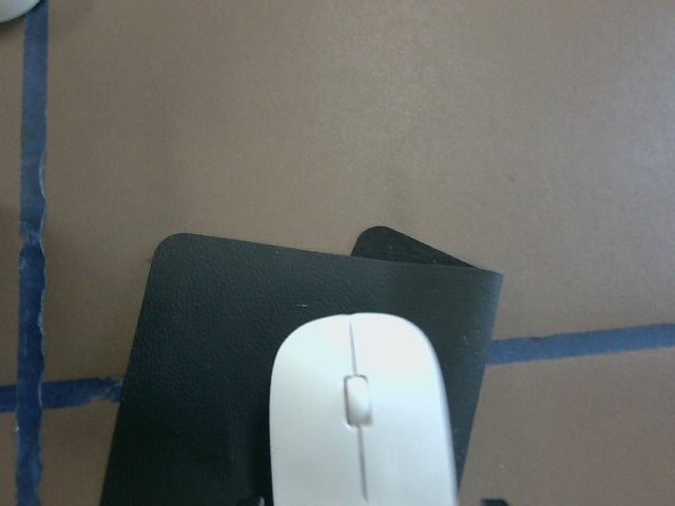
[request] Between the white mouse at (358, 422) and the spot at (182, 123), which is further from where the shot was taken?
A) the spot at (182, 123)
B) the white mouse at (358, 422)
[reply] A
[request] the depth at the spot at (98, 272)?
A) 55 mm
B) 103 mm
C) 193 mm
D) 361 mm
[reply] C
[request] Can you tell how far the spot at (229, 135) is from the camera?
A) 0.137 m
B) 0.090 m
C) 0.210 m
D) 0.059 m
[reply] C
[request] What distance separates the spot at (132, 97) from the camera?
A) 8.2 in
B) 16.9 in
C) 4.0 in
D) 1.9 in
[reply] A
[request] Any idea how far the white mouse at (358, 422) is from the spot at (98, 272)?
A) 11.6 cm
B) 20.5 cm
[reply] A
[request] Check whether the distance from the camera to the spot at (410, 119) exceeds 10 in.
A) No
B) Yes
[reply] A
